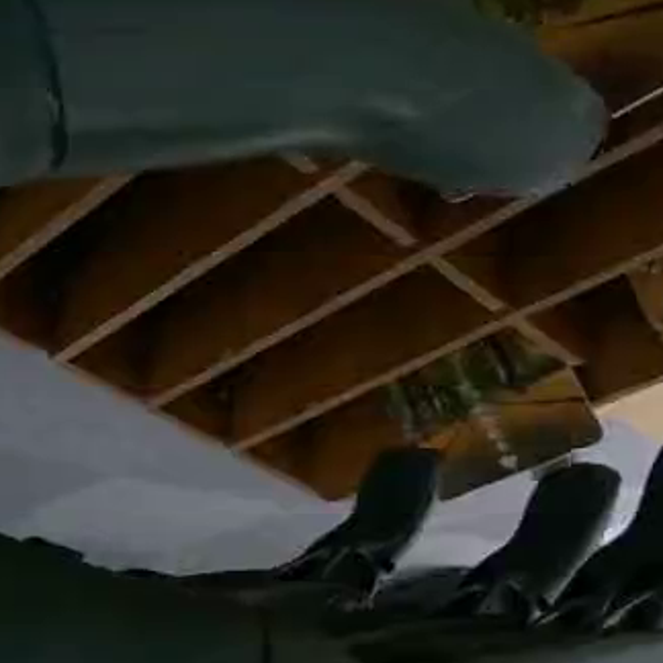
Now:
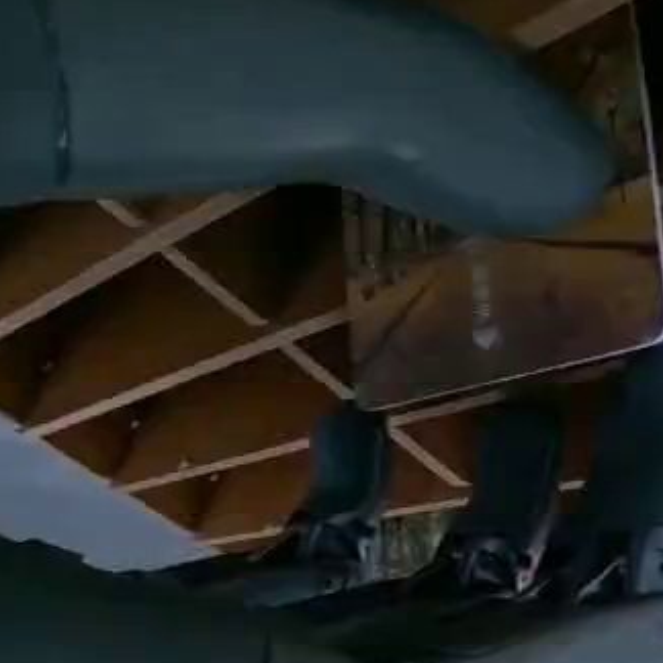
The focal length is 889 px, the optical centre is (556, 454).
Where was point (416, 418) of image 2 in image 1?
[460, 242]
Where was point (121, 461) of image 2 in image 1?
[152, 387]
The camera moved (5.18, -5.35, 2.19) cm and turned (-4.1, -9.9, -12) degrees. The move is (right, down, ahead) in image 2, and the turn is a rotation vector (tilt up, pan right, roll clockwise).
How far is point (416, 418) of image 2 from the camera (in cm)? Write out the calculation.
Same point in image 1: (460, 242)
Lens distortion: small
Corrected for the turn = (460, 242) rotated by (4.1, 9.9, 12) degrees = (667, 174)
Disparity in x = 667 - 416 = 251 px
Pixels from centre = 667 - 556 = 111 px
Depth = (focal length * move right - pixels from centre * move ahead) / disparity = (889 * 5.18 - 111 * 2.19) / 251 = (4605.02 - 243.09) / 251 = 4361.93 / 251 = 17.4 cm
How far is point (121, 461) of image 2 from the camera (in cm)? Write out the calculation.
Same point in image 1: (152, 387)
Lens distortion: small
Corrected for the turn = (152, 387) rotated by (4.1, 9.9, 12) degrees = (349, 265)
Disparity in x = 349 - 121 = 228 px
Pixels from centre = 349 - 556 = -207 px
Depth = (focal length * move right - pixels from centre * move ahead) / disparity = (889 * 5.18 - (-207) * 2.19) / 228 = (4605.02 - (-453.33)) / 228 = 5058.35 / 228 = 22.2 cm
